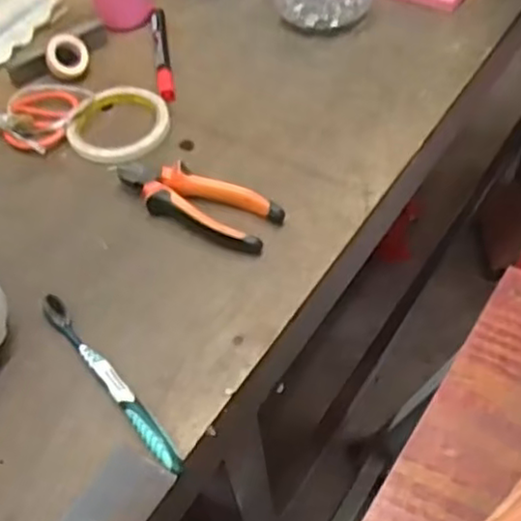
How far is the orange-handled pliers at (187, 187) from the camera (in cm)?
59.6
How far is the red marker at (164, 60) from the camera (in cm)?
71.9
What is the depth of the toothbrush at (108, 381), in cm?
51.0
